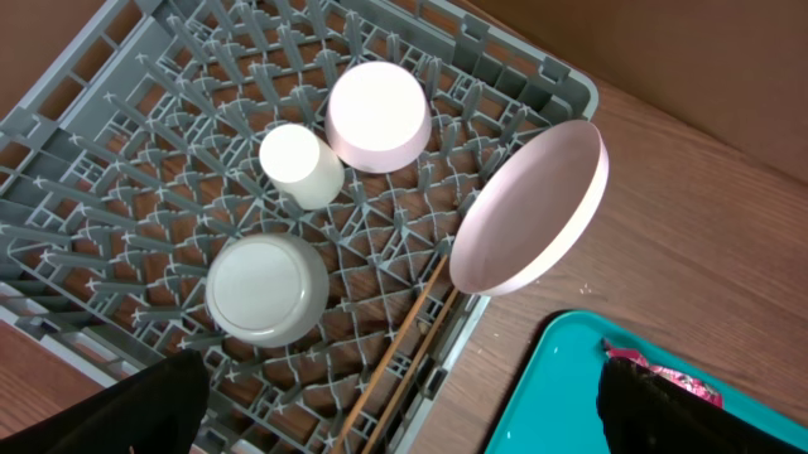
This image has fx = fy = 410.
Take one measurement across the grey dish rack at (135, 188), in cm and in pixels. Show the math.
Actual size ≈ 44.9 cm
Edges: (80, 31), (417, 294)
Apparent size = sqrt((417 - 80)^2 + (294 - 31)^2) = 427 px
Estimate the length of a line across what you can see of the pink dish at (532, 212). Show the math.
Actual size ≈ 16.8 cm
Edges: (463, 290), (599, 134)
Apparent size = sqrt((599 - 463)^2 + (290 - 134)^2) = 207 px
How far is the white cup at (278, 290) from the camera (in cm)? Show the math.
Actual size ≈ 11.1 cm
Edges: (206, 290), (327, 290)
Apparent size = 327 - 206 = 121 px
Depth = focal length * actual size / apparent size = 410 * 11.1 / 121 = 37.6 cm
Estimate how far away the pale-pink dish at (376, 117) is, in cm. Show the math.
Actual size ≈ 11.2 cm
Edges: (378, 62), (378, 172)
Apparent size = 172 - 62 = 110 px
Depth = focal length * actual size / apparent size = 410 * 11.2 / 110 = 41.7 cm
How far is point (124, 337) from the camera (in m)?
0.435
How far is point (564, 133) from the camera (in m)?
0.378
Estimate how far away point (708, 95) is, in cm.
46.6
